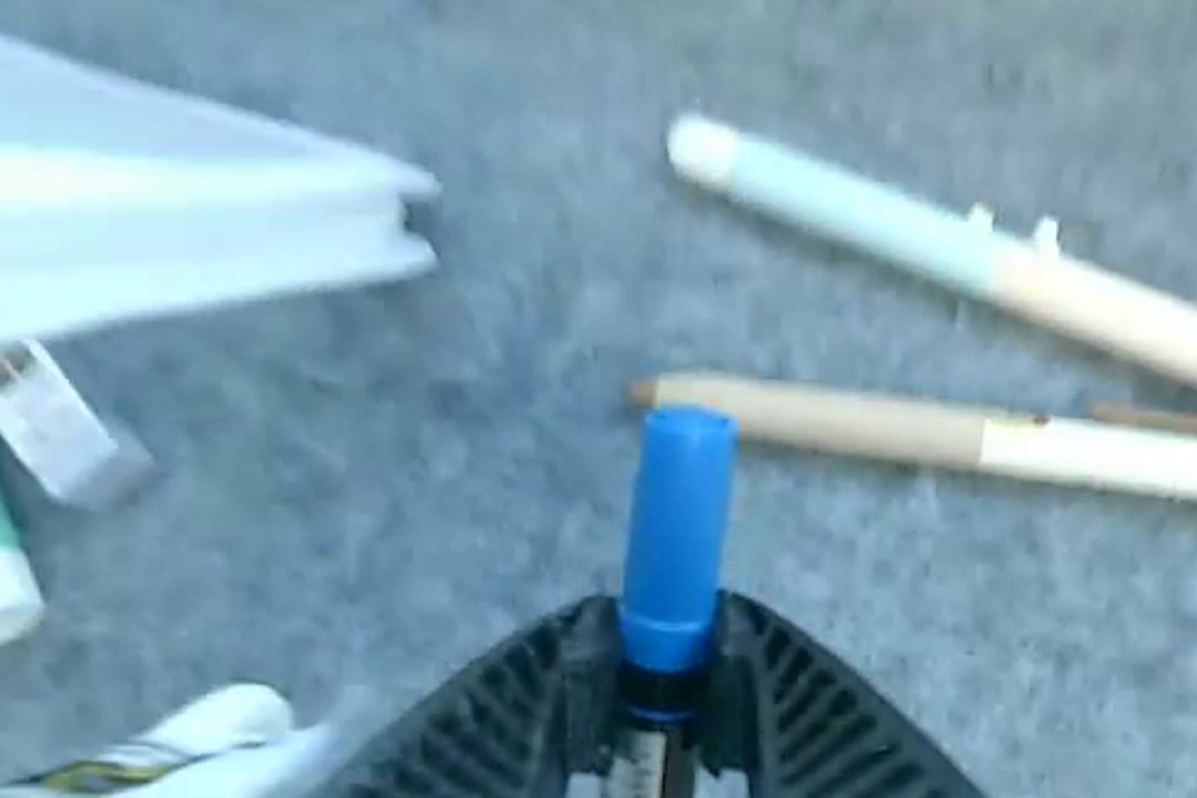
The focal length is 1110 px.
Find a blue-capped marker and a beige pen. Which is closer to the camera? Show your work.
Blue-capped marker: pixel (678, 501), depth ≈ 12.0 cm
Beige pen: pixel (1020, 451), depth ≈ 20.7 cm
Depths: 12.0 < 20.7
Closer: blue-capped marker
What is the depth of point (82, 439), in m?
0.219
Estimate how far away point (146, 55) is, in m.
0.251
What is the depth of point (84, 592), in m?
0.223
